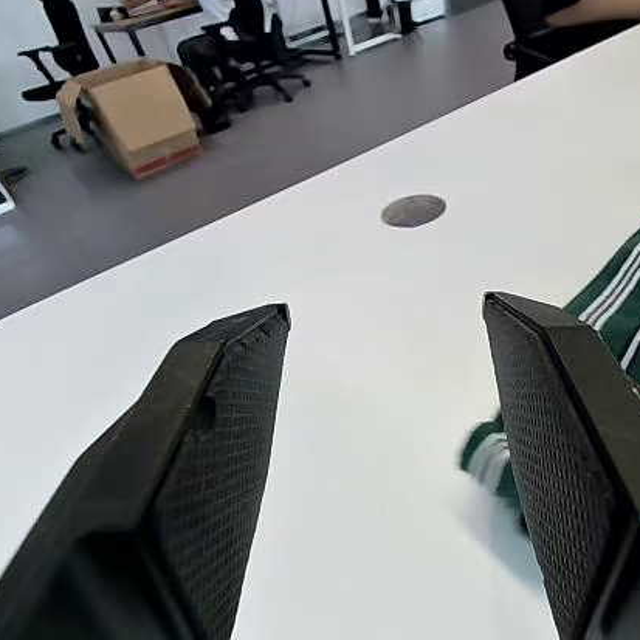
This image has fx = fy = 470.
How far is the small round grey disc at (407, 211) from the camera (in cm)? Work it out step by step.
Physical size ≈ 5.6 cm
Edges: (381, 211), (443, 211)
Size in pixels = 443 − 381 = 62 px
Depth = focal length × physical size / size in pixels = 470 × 5.6 / 62 = 42.5 cm
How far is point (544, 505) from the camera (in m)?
0.070
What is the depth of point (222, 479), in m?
0.067
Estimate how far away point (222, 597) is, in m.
0.066
